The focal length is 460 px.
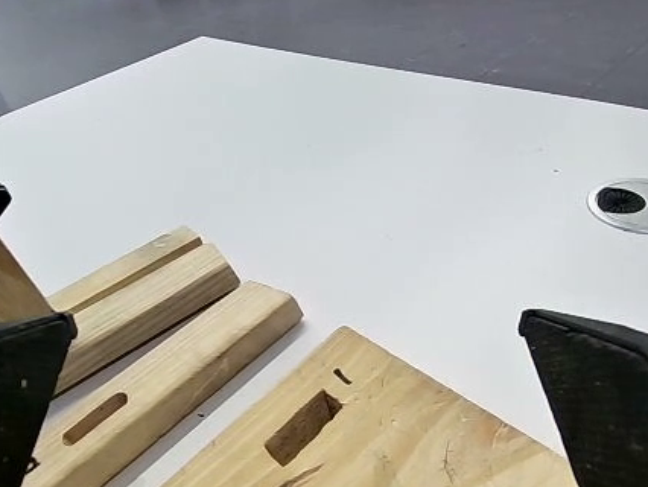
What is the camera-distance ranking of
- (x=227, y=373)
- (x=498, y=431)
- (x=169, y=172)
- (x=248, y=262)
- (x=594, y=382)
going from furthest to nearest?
(x=169, y=172) > (x=248, y=262) > (x=227, y=373) > (x=498, y=431) > (x=594, y=382)

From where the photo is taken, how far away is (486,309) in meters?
0.245

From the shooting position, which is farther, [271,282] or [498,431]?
[271,282]

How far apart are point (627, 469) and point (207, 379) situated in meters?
0.185

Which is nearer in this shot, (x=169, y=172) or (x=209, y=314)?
(x=209, y=314)

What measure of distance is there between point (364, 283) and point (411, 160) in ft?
0.456

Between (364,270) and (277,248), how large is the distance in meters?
0.065

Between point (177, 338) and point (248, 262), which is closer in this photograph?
point (177, 338)

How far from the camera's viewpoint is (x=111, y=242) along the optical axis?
13.71 inches

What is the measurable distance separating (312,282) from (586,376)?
210mm

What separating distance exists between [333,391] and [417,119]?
11.86 inches

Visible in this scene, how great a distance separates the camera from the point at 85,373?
23.9 cm

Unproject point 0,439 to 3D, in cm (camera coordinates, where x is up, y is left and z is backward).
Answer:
(-3.0, 5.1, -6.6)

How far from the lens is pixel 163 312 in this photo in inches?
10.49

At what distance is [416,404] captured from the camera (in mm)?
176

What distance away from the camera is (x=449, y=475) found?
0.499ft

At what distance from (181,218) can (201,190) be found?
0.124 feet

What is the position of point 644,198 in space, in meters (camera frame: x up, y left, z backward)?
(0.025, -0.189, -0.295)

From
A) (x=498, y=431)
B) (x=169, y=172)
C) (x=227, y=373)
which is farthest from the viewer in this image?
(x=169, y=172)

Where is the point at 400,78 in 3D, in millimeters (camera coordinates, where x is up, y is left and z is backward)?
(164, -76, -499)

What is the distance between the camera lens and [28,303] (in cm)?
23.2

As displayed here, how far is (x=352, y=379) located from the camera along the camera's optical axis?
18.9 cm

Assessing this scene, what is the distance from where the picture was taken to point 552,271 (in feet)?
0.850
